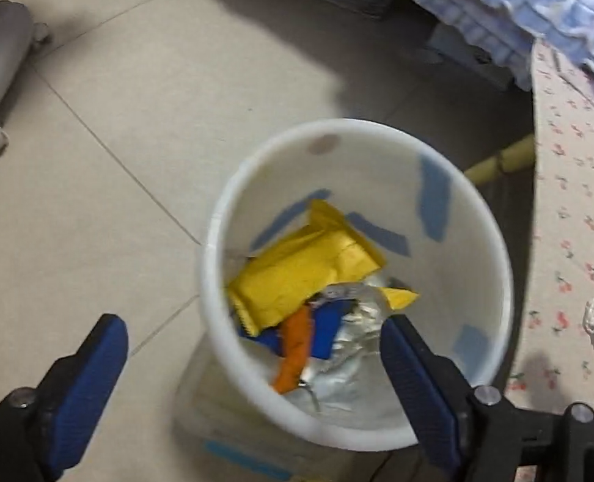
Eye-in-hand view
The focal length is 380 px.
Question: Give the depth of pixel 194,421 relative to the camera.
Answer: approx. 30.2 cm

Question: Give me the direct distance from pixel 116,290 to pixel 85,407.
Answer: approx. 41.5 cm

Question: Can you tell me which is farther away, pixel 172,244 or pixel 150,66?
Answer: pixel 150,66

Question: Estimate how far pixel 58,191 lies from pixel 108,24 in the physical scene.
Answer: approx. 42.9 cm

